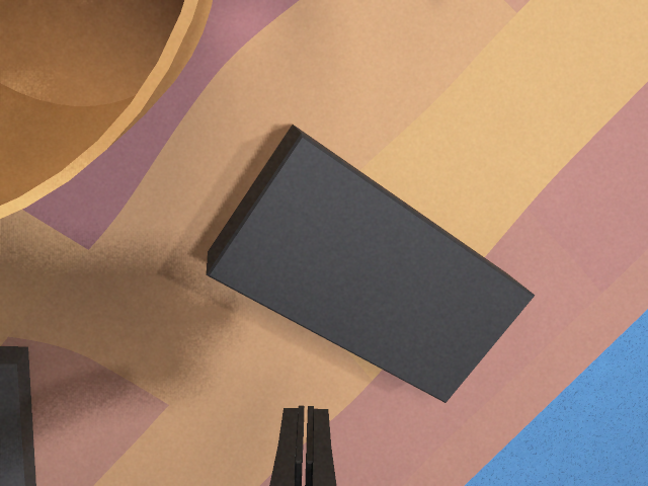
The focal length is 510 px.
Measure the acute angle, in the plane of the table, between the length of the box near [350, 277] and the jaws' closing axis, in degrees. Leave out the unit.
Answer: 33
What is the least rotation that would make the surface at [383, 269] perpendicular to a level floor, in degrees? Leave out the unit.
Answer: 90
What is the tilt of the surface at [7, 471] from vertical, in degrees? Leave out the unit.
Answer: 90
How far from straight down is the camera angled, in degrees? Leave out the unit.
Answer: 23
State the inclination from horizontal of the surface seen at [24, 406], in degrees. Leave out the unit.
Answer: 89
